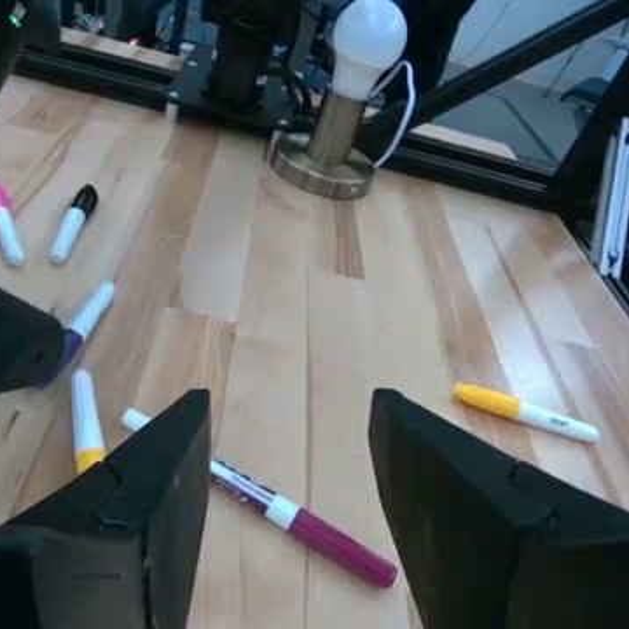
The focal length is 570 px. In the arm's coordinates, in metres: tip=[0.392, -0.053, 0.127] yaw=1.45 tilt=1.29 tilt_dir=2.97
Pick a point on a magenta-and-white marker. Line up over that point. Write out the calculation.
Magenta-and-white marker: at (257, 497)
Spot straight below the gripper: below the picture
Error right in the picture ≈ 0.019 m
Error up in the picture ≈ 0.074 m
Picture right, in the arm's axes = (cos(yaw), sin(yaw)) = (cos(1.45), sin(1.45)) = (0.121, 0.993)
Picture up, in the arm's axes = (-sin(yaw), cos(yaw)) = (-0.993, 0.121)
Move = error right · picture right + error up · picture up = 0.019 · (0.121, 0.993) + 0.074 · (-0.993, 0.121) = (-0.071, 0.028) m
Goal = tip + move = (0.392, -0.053) + (-0.071, 0.028) = (0.321, -0.025) m
Length of the move = √((-0.071)² + 0.028²) = 0.076 m
Lined up already (within 0.02 m)? 0.076 ≥ 0.02, so no
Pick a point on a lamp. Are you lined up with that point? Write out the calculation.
Lamp: at (315, 159)
Spot straight below the gripper: below the picture
Error right in the picture ≈ 0.074 m
Error up in the picture ≈ 0.423 m
Picture right, in the arm's axes = (cos(yaw), sin(yaw)) = (cos(1.45), sin(1.45)) = (0.121, 0.993)
Picture up, in the arm's axes = (-sin(yaw), cos(yaw)) = (-0.993, 0.121)
Move = error right · picture right + error up · picture up = 0.074 · (0.121, 0.993) + 0.423 · (-0.993, 0.121) = (-0.411, 0.125) m
Goal = tip + move = (0.392, -0.053) + (-0.411, 0.125) = (-0.019, 0.072) m
Length of the move = √((-0.411)² + 0.125²) = 0.430 m
Lined up (within 0.02 m)? 0.430 ≥ 0.02, so no
